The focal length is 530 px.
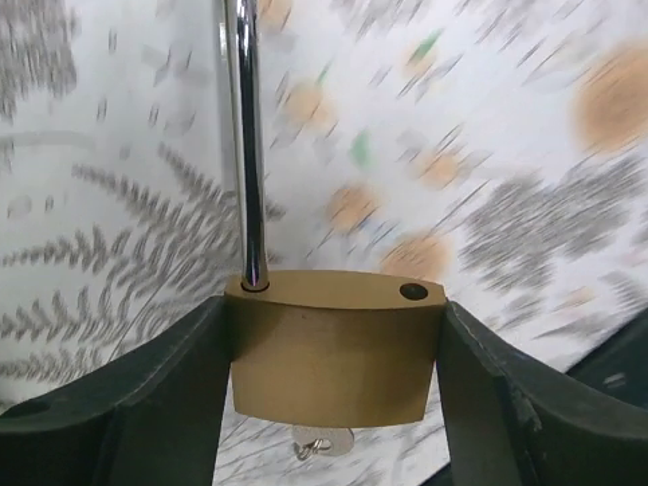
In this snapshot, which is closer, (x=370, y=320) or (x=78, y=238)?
(x=370, y=320)

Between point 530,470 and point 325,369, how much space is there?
68 millimetres

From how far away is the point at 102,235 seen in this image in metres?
0.185

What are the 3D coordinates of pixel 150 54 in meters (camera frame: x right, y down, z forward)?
(-0.053, -0.058, 0.162)

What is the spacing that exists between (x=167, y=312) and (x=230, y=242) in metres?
0.038

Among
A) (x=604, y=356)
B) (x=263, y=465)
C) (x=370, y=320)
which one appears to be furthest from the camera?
(x=604, y=356)

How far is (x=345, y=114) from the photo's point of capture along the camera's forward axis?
0.184m

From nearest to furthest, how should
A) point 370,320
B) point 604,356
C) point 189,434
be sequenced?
point 189,434 → point 370,320 → point 604,356

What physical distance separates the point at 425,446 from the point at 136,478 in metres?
0.225

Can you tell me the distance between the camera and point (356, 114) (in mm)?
184

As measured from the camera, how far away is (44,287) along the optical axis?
0.190 m

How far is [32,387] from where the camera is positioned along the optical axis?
0.207m

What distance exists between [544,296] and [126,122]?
19.1cm

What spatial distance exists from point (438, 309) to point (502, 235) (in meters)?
0.103

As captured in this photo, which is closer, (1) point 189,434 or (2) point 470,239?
(1) point 189,434

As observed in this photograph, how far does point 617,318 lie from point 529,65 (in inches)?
5.71

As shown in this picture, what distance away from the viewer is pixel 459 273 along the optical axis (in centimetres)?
22.5

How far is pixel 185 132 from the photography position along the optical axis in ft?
0.575

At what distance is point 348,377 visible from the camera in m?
0.135

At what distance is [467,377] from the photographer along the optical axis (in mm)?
106

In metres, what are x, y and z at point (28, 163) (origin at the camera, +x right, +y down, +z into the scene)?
(-0.094, -0.025, 0.169)

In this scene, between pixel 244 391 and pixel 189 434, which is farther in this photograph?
pixel 244 391

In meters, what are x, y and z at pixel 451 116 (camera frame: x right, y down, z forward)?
(0.047, -0.046, 0.192)
